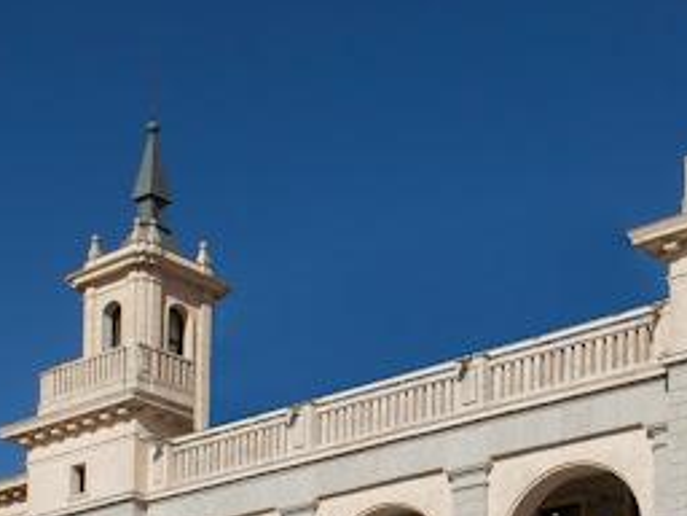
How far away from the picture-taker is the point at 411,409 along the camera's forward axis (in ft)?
139

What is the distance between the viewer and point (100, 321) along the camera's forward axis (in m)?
51.2

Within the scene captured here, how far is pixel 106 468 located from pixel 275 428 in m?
5.48

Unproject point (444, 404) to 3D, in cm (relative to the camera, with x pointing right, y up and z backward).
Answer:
(201, -293, -4178)

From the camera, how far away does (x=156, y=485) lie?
4827 cm

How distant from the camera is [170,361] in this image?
163ft

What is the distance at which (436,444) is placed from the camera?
41.6 metres

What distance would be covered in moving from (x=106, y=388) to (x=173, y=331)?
98.7 inches

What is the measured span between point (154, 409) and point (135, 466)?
139 cm

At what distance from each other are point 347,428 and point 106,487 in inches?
305

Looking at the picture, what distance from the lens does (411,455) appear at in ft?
138

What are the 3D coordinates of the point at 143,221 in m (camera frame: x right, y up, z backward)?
(-4.86, 0.87, -51.70)

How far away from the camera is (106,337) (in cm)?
5105

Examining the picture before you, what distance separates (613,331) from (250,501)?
10593mm

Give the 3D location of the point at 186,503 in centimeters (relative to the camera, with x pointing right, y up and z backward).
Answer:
(-353, -552, -4715)

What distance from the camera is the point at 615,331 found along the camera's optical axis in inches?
1524

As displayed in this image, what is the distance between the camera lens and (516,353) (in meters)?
40.5
